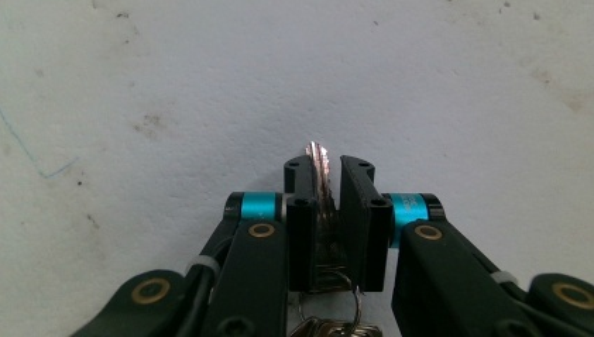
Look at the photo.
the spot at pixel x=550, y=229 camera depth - 4.4 inches
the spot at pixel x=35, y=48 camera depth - 5.1 inches
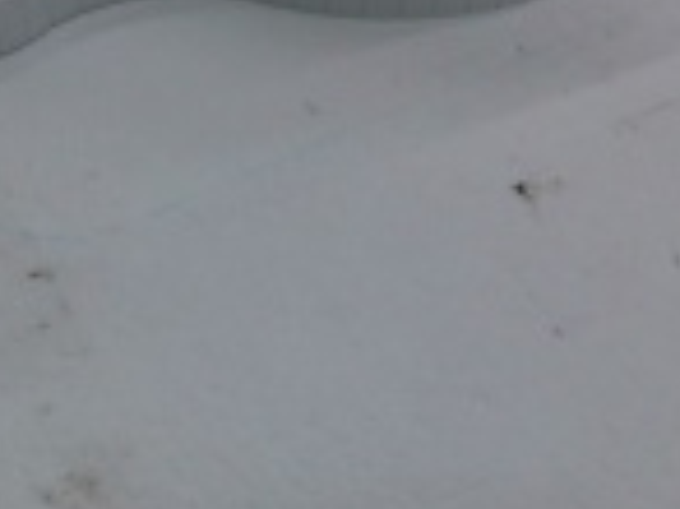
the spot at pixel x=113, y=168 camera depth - 9.5 inches
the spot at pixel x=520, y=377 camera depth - 8.2 inches
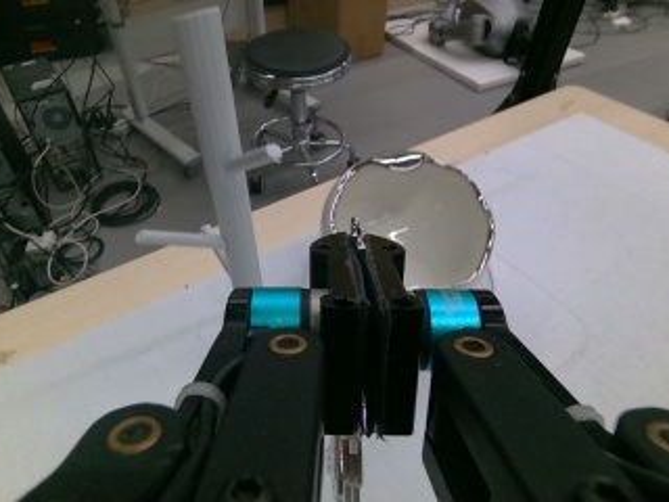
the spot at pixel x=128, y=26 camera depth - 59.6 inches
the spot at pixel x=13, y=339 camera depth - 15.2 inches
